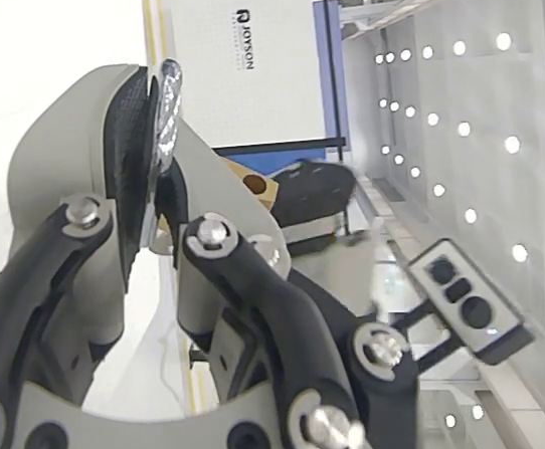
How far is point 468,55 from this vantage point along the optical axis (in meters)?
6.55

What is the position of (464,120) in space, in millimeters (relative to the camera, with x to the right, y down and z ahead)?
(2529, -1400, 6862)

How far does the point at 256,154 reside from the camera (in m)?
3.17

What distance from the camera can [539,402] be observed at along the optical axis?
21.755 ft

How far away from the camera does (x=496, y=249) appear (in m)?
7.08

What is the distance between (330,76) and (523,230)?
4.42 meters

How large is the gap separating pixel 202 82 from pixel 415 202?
18.653ft

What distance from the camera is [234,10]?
284.6 centimetres

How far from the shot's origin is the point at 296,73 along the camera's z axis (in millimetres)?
2968

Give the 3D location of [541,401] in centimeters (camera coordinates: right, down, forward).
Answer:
(304.3, 198.2, 668.9)

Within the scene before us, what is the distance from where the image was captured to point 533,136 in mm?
5963

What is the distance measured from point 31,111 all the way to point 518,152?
6.69m

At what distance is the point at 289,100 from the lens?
9.923 ft

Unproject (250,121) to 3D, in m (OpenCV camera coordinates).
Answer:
(-0.123, -0.651, 3.078)

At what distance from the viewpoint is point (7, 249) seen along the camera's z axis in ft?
1.03
